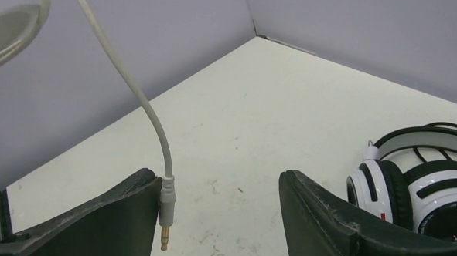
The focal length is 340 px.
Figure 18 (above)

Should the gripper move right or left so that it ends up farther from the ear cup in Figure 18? Left
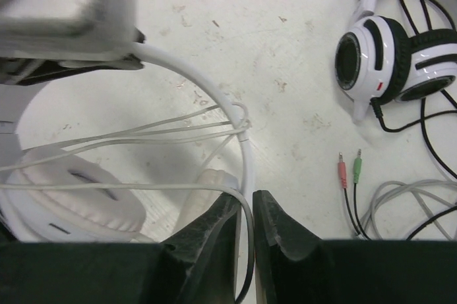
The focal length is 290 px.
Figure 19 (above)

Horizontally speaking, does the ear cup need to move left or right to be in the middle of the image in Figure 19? Left
